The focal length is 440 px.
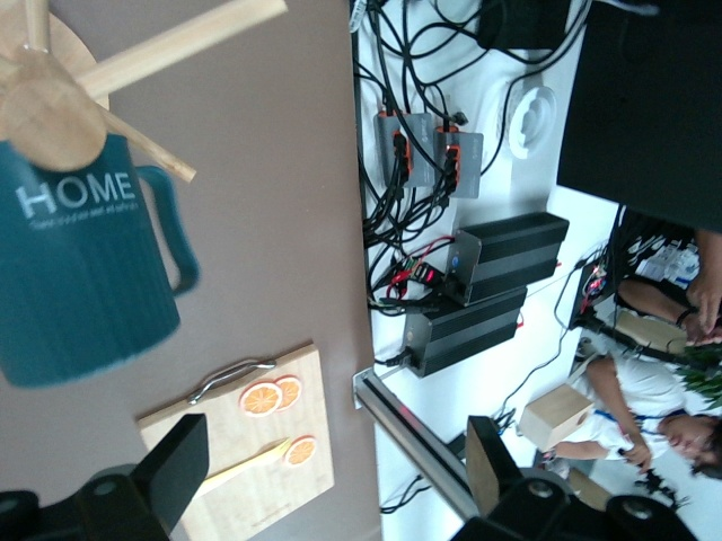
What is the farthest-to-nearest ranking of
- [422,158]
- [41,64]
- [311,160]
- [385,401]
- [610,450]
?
[610,450], [385,401], [422,158], [311,160], [41,64]

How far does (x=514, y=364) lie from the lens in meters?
1.057

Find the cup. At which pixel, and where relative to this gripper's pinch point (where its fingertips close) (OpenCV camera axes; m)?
(79, 283), offset (-0.076, -0.060, -0.033)

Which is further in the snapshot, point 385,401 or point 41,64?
point 385,401

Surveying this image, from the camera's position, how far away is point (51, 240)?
12.6 centimetres

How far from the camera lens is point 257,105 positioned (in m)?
0.437

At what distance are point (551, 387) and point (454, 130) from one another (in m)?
0.947

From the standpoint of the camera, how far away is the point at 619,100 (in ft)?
1.751

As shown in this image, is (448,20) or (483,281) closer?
(448,20)

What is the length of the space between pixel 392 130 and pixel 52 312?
0.452 metres

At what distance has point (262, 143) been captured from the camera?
1.498 ft

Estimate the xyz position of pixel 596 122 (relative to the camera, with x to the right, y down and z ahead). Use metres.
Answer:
(0.303, -0.200, 0.567)

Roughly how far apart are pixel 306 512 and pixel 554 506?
2.678 ft

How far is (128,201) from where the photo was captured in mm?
141

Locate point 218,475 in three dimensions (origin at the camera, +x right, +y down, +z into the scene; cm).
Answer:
(-20.2, 27.6, 60.1)

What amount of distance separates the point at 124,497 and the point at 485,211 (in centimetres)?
69.6

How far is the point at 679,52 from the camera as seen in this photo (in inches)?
18.36

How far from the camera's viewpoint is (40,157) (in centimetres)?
12.2
